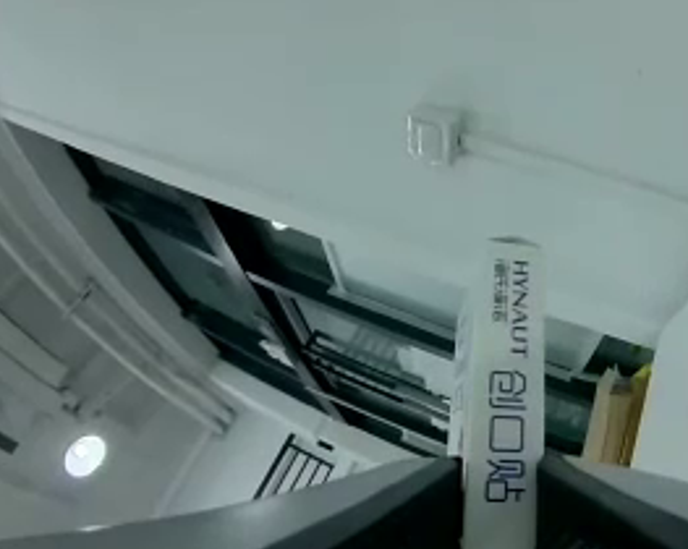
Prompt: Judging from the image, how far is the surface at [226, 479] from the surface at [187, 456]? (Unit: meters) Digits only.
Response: 0.62

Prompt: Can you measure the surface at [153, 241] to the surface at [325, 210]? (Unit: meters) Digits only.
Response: 3.08

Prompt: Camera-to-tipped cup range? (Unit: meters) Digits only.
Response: No tipped cup visible.

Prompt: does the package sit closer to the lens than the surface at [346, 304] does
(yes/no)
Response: Yes.

